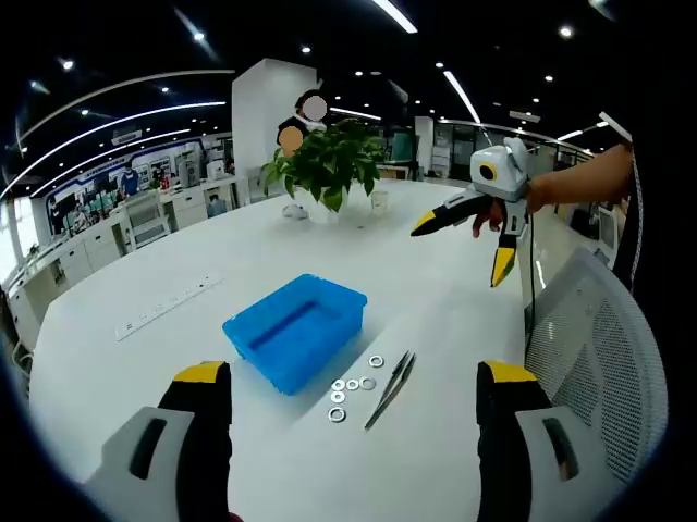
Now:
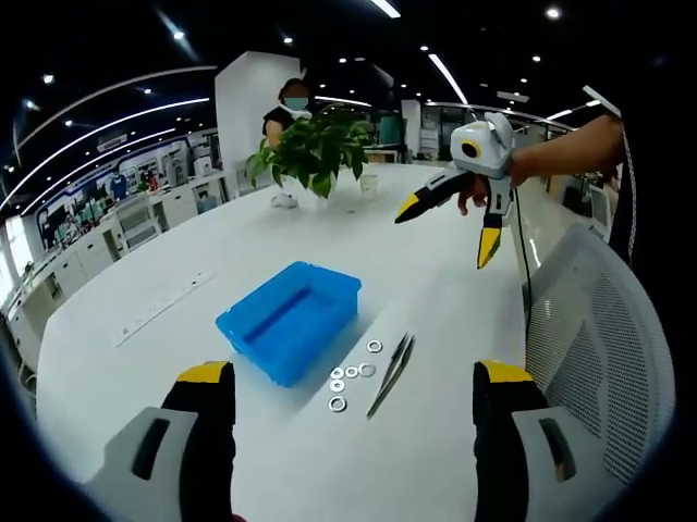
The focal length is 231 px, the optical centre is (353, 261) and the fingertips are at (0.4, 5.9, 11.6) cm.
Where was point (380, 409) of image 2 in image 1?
[379, 421]
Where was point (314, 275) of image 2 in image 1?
[321, 288]
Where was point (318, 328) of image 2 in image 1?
[322, 340]
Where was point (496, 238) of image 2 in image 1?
[510, 258]
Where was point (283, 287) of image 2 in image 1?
[290, 298]
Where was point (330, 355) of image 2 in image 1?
[333, 367]
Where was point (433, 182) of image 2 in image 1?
[452, 201]
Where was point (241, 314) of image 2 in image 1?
[247, 321]
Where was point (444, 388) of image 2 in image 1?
[443, 404]
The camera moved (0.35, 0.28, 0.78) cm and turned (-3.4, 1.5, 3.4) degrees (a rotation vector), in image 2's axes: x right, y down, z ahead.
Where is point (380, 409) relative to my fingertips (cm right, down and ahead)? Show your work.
Same point in image 1: (379, 421)
Lens distortion: too large to triangulate
Estimated depth ≈ 20.0 cm
Right of the camera ≈ 2.8 cm
Down from the camera ≈ 15.2 cm
Offset = (right, down, depth) - fingertips = (2.8, 15.2, 20.0) - (0.4, 5.9, 11.6) = (2.4, 9.3, 8.4) cm
If I closed now, would that point be between the fingertips? no
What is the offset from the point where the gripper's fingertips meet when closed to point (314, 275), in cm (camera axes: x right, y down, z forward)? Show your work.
Same point in image 1: (321, 288)
Lens distortion: small
Without the rotation = (321, 288) rotated by (3.4, -1.5, -3.4) degrees = (316, 276)
Parallax in x = 316 - 314 = 2 px, too small to triangulate
Estimated depth ≈ 35.0 cm
Right of the camera = (x - centre x) · depth / focal length = (314 - 353) · 35.0 / 231 = -5.9 cm
Down from the camera = (y - centre y) · depth / focal length = (275 - 261) · 35.0 / 231 = 2.1 cm
Offset = (right, down, depth) - fingertips = (-5.9, 2.1, 35.0) - (0.4, 5.9, 11.6) = (-6.3, -3.8, 23.4) cm
If I closed now, would that point be between the fingertips? no
